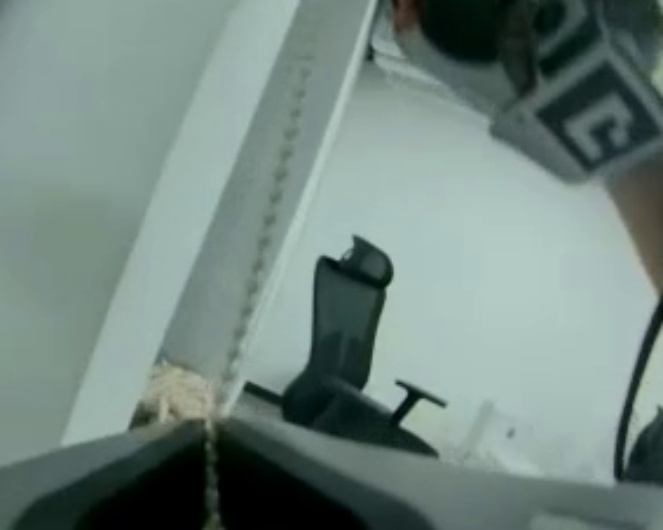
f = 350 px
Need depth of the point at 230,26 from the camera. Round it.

about 14 centimeters

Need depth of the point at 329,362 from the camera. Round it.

about 132 centimeters

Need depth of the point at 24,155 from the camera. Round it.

about 12 centimeters

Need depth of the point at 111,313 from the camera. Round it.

about 13 centimeters

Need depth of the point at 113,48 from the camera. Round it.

about 13 centimeters

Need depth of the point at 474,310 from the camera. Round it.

about 243 centimeters

